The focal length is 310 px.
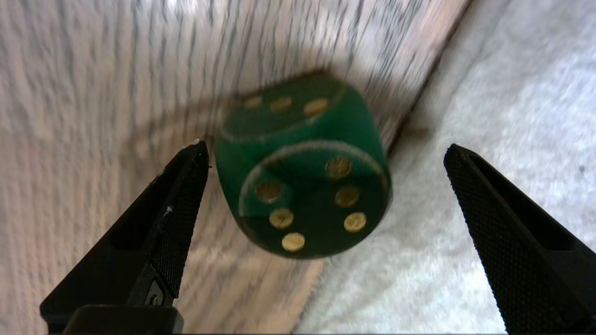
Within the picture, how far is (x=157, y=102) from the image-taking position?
5.37 inches

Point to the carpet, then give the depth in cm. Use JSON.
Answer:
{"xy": [500, 88], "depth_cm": 14.0}

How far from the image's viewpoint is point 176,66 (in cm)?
12.9

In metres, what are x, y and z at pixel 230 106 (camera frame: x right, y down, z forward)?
(-0.030, -0.027, 0.140)

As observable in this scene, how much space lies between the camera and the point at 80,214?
0.537 ft

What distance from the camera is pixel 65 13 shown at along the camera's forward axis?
0.114 metres

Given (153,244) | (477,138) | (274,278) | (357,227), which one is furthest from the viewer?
(274,278)

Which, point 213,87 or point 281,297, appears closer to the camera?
point 213,87

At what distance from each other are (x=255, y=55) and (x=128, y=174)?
0.281 feet

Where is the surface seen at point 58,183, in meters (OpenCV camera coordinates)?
(-0.116, 0.008, 0.152)

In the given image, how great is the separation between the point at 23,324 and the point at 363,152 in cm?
25.3

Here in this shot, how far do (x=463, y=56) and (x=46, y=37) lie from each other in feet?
0.538

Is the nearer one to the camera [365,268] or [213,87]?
[213,87]

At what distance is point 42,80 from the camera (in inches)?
4.94

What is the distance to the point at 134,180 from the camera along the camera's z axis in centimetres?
15.7

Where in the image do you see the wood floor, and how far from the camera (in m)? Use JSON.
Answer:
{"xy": [89, 88], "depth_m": 0.129}

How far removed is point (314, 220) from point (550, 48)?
12.5cm

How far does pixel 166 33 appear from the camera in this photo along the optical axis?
12.1 centimetres

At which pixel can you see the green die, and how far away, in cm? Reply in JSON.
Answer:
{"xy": [302, 180], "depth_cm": 9.2}

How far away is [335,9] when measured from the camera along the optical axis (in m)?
0.120
